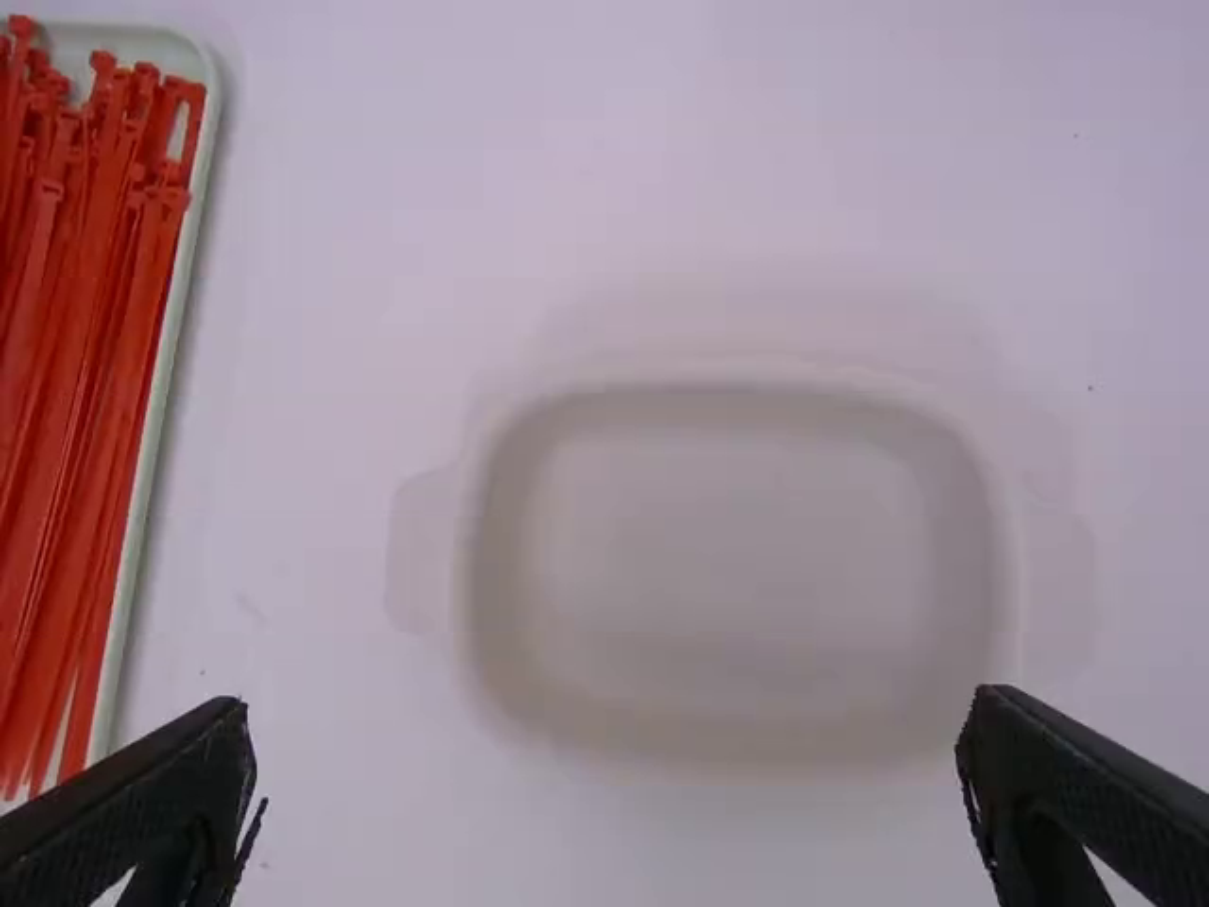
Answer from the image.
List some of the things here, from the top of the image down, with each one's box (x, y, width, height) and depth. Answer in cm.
- white tray: [40, 21, 183, 744], 34.3 cm
- red zip tie: [87, 49, 30, 57], 33.8 cm
- red zip tie: [179, 83, 27, 97], 33.2 cm
- white plastic container: [387, 276, 705, 501], 29.2 cm

